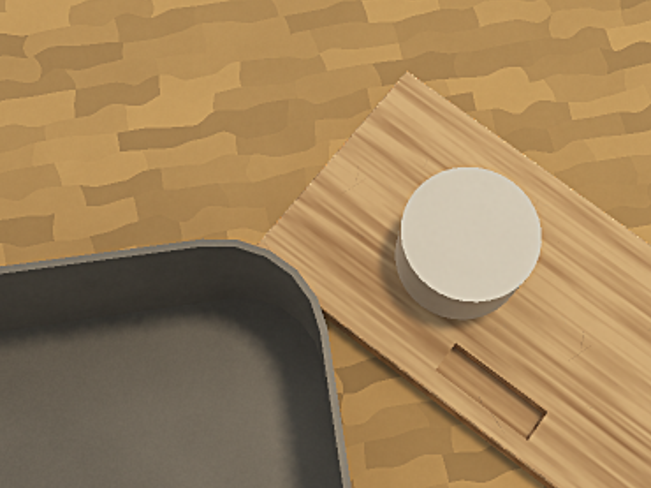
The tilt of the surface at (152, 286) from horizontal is 90°.
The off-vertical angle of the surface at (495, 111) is 90°.
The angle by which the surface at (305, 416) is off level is 0°.
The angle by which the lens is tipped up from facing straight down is 18°.
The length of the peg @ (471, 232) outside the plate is 2.6 cm.
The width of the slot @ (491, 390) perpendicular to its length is 1.2 cm.
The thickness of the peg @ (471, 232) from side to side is 4.6 cm.
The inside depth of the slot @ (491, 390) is 0.7 cm.
